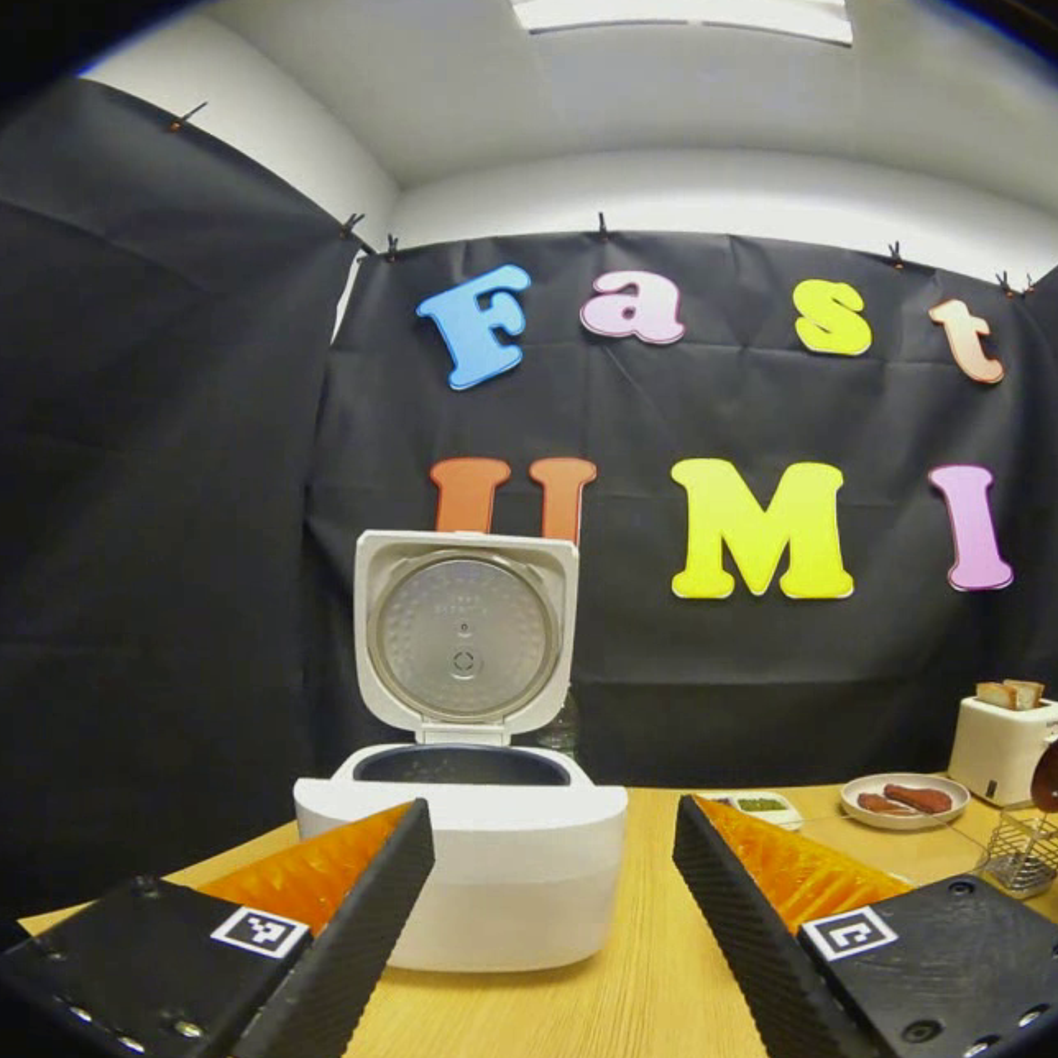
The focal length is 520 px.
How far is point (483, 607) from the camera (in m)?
0.520
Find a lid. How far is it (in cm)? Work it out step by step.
Location: (465, 595)
Opposite edges: (355, 634), (571, 640)
Span in pixels = sqrt((571 - 355)^2 + (640 - 634)^2) = 216 px
Real span: about 22.1 cm
Distance from the camera = focal length * real span / span in pixels = 520 * 22.1 / 216 = 53.2 cm
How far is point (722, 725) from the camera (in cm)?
84.5
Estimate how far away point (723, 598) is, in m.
0.882
